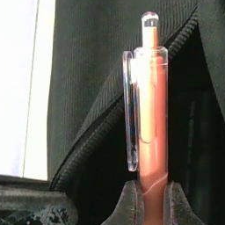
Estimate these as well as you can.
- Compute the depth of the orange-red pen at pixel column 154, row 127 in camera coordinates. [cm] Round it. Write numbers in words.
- thirteen centimetres
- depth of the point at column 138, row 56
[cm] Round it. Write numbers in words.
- thirteen centimetres
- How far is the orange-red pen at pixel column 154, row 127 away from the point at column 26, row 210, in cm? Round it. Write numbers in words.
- five centimetres
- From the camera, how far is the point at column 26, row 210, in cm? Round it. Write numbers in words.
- twelve centimetres
